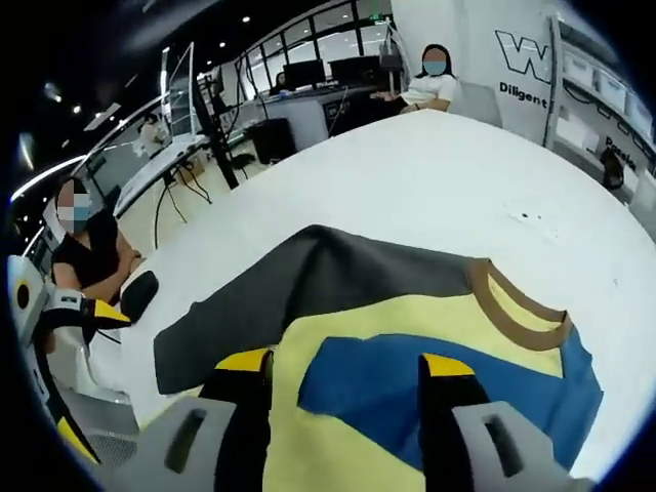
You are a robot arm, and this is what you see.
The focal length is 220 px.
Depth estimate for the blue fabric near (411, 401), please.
About 12.6 centimeters.
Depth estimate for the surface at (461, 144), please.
About 42.0 centimeters.
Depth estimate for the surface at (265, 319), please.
About 18.4 centimeters.
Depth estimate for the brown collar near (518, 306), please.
About 15.3 centimeters.
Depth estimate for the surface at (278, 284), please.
About 20.9 centimeters.
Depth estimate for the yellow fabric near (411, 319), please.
About 16.9 centimeters.
